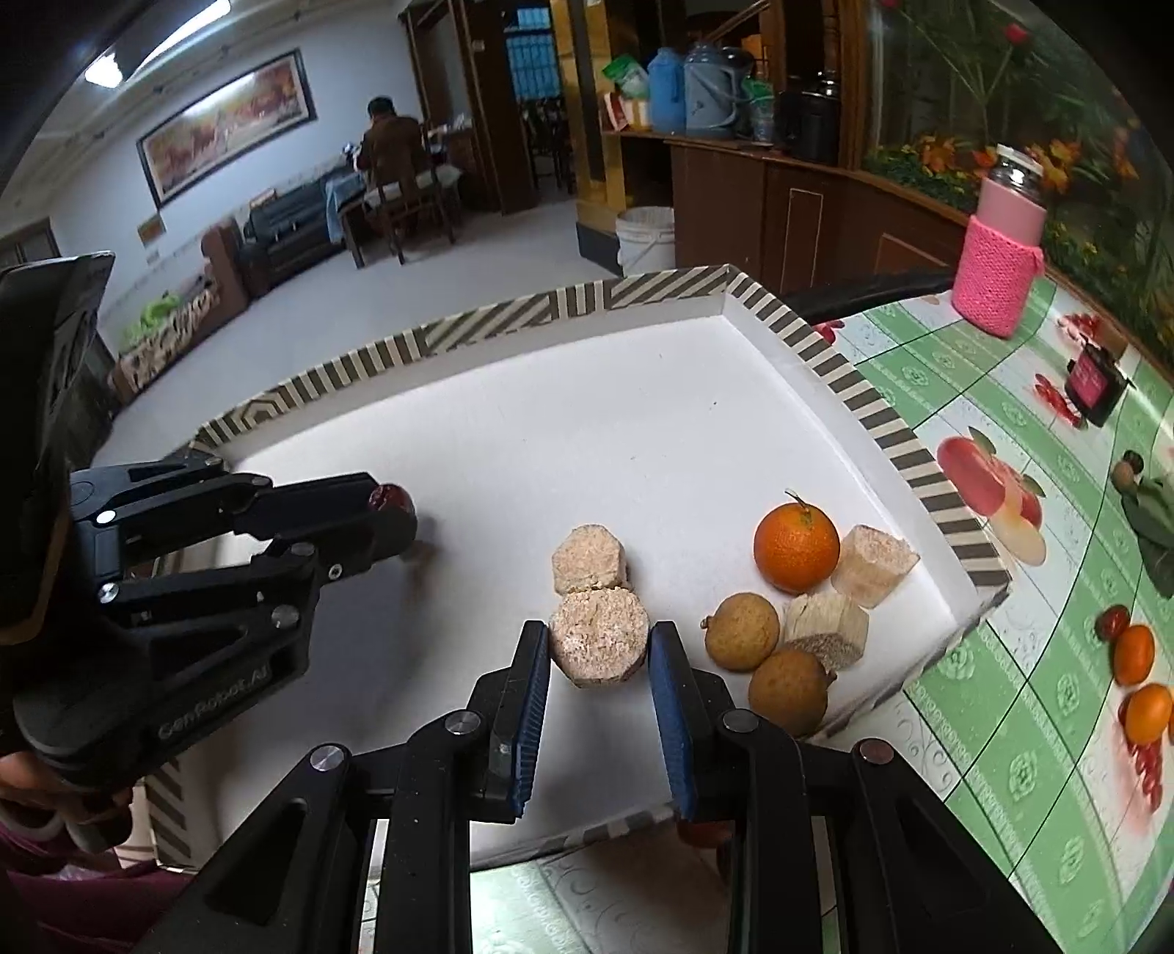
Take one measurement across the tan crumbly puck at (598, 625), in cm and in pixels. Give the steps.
Physical size ~ 2.6 cm
Edges: (596, 590), (603, 684)
Size in pixels = sqrt((603 - 596)**2 + (684 - 590)**2) = 94 px
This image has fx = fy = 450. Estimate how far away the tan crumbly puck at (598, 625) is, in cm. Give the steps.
Distance = focal length * physical size / size in pixels = 450 * 2.6 / 94 = 12.4 cm
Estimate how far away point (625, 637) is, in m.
0.116
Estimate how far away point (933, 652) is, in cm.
11.4
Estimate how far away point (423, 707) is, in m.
0.141
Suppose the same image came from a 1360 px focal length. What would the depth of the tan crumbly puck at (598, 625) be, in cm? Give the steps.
Distance = focal length * physical size / size in pixels = 1360 * 2.6 / 94 = 37.6 cm
